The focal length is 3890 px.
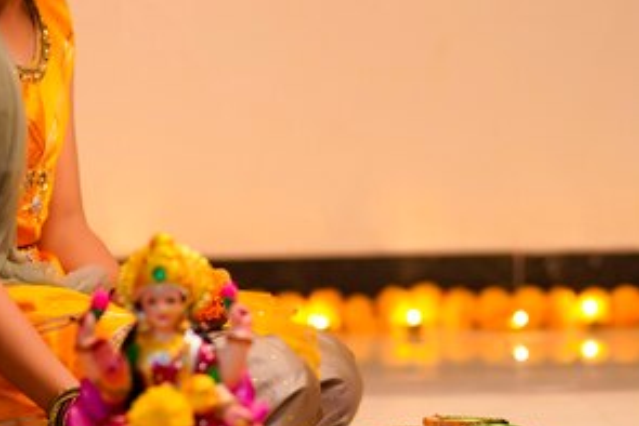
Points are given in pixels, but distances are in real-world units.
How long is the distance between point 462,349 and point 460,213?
2.44ft

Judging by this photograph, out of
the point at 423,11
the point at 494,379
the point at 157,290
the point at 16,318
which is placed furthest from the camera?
the point at 423,11

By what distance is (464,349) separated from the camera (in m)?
7.82

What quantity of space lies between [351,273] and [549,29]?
0.69 meters

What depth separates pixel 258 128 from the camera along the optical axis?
27.8 ft

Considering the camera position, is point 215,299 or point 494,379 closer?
point 215,299

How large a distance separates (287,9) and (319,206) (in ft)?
1.45

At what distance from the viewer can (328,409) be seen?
5.87 m

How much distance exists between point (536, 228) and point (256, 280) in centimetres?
63

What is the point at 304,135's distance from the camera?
8.47 m

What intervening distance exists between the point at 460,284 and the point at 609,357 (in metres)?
1.01

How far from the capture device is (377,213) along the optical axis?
8513 mm

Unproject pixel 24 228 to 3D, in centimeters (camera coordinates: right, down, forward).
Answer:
(-45, 2, 590)

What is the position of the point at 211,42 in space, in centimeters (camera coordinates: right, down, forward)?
(-23, -37, 842)

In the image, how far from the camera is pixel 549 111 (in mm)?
8499

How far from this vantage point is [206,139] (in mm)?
8476

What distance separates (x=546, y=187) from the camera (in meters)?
8.53

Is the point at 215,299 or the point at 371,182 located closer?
the point at 215,299

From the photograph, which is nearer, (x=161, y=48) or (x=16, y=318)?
(x=16, y=318)

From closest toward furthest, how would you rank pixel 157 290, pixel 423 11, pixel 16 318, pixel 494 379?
pixel 157 290 < pixel 16 318 < pixel 494 379 < pixel 423 11

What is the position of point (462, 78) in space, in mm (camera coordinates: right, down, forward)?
(311, -292, 8447)

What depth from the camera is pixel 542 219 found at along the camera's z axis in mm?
8549

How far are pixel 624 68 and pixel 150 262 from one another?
424 cm
